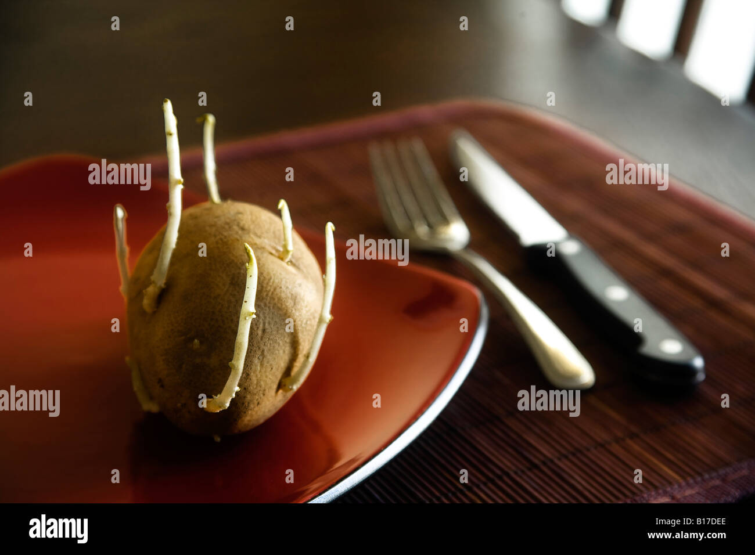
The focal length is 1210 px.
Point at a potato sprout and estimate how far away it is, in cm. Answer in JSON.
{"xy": [171, 208], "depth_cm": 45.7}
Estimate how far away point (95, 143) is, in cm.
83.3
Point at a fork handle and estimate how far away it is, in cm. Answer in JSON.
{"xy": [534, 327], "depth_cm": 56.4}
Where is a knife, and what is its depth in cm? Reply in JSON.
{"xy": [581, 271], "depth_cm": 59.5}
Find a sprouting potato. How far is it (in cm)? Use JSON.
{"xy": [222, 307], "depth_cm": 45.9}
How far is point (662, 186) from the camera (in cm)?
70.5
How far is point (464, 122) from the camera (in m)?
0.770
